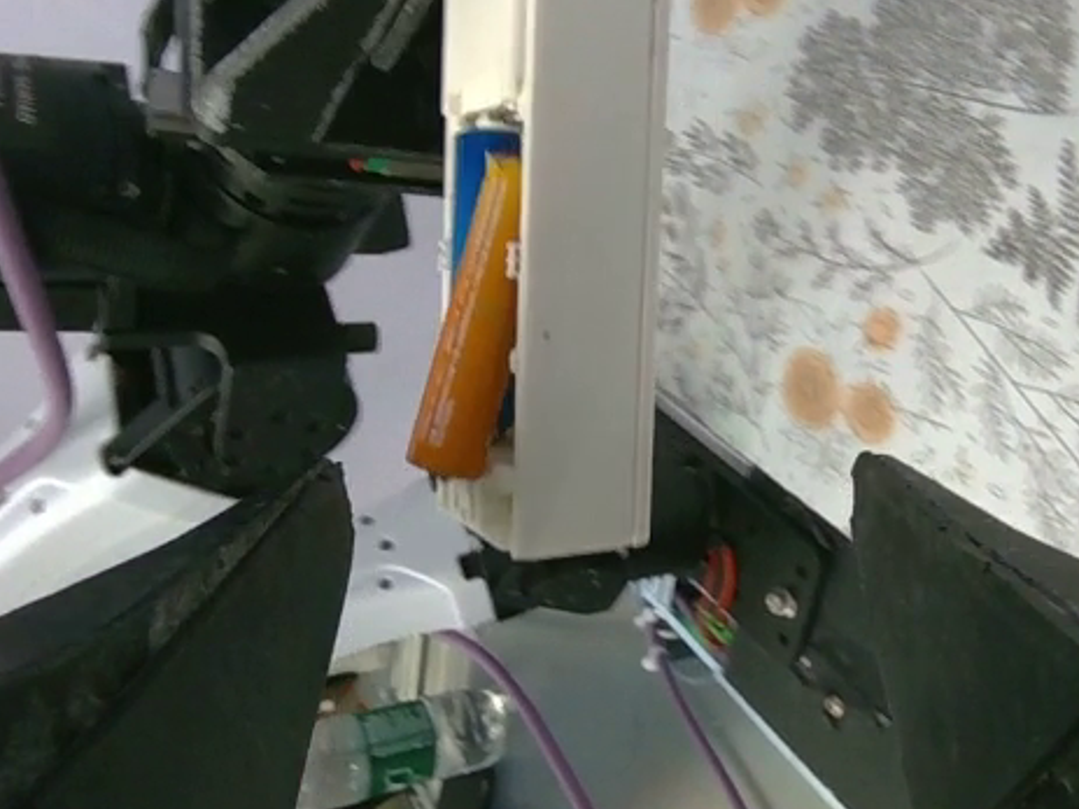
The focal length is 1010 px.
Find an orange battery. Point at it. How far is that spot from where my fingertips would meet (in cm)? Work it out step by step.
Where the fingertips would meet: pixel (600, 480), depth ≈ 14.9 cm
Orange battery: pixel (455, 425), depth ≈ 13.3 cm
Forward = object depth − fingertip depth = 13.3 − 14.9 = -1.6 cm
Right of the fingertips ≈ -1.9 cm
Down from the fingertips ≈ -0.9 cm
Straight-line distance = √(forward² + right² + down²) = √((-1.6)² + (-1.9)² + (-0.9)²) = 2.6 cm
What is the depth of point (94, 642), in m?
0.08
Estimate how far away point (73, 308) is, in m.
0.28
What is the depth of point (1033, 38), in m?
0.38
